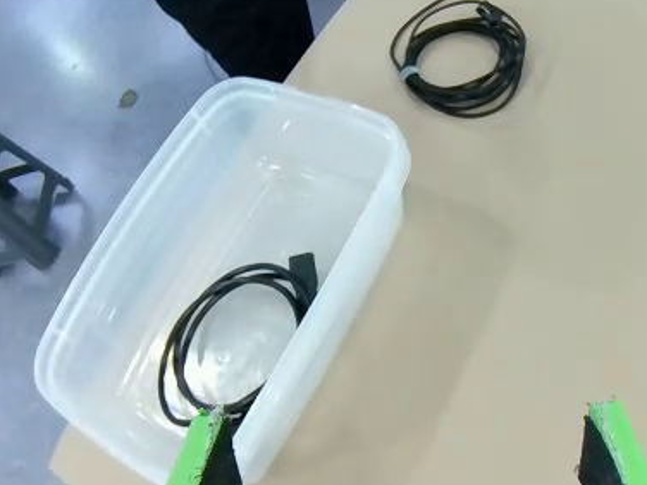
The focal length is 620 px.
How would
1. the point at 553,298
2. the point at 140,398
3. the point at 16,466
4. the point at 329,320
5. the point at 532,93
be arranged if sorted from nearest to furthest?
the point at 329,320 < the point at 553,298 < the point at 140,398 < the point at 532,93 < the point at 16,466

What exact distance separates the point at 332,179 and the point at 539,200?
0.198 metres

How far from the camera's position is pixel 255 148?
2.027ft

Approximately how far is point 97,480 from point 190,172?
30.6 centimetres

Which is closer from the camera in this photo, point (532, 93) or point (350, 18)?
point (532, 93)

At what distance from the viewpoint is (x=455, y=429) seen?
1.578 ft

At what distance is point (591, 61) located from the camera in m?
0.609

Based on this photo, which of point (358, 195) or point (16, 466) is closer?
point (358, 195)

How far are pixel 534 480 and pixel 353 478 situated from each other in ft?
0.480

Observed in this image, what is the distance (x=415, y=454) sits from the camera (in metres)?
0.481

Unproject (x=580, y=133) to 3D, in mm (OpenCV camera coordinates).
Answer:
(251, -110, 572)

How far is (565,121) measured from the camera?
0.583 metres

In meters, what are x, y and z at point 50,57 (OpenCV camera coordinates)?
(-1.169, -0.775, 2.401)

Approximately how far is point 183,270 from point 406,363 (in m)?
0.234

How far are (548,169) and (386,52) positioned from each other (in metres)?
0.239

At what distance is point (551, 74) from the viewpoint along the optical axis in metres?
0.614

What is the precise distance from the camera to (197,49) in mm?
2145

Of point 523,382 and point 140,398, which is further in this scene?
point 140,398

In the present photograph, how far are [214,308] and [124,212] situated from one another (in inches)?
4.93

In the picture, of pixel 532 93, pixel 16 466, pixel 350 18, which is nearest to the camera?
pixel 532 93

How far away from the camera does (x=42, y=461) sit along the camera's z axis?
62.72 inches

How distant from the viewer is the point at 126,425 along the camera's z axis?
0.524 meters

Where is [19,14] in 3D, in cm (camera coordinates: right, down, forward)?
(-151.0, -110.2, 267.3)
